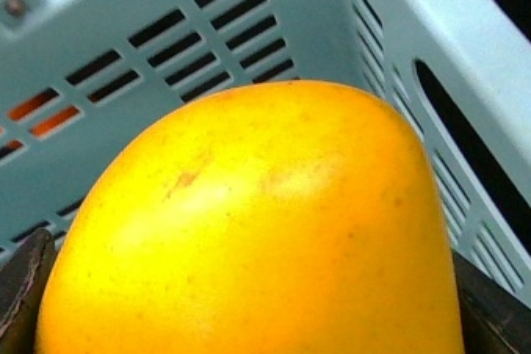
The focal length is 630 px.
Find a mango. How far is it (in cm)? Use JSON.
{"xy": [248, 318], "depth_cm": 6.5}
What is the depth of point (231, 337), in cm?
6.5
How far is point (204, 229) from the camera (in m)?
0.069
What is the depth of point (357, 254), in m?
0.068
